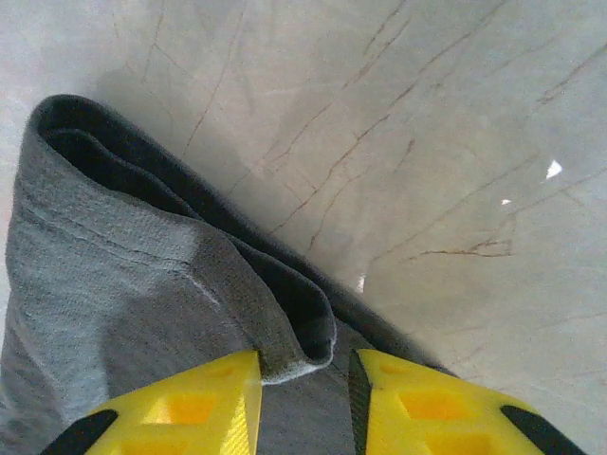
1. Distance of point (227, 152) relative to the shirt at (114, 275)?
A: 3.2cm B: 4.9cm
B
2. Distance of point (427, 404) relative to point (220, 371)?
A: 1.1cm B: 2.2cm C: 4.2cm D: 8.0cm
C
3. Distance of point (412, 151) relative to point (413, 370)?
A: 9.6cm B: 6.5cm C: 4.4cm D: 14.3cm
C
4. Distance of point (184, 356) relative to point (243, 381)?
A: 2.5cm B: 12.1cm C: 26.4cm D: 5.5cm
D
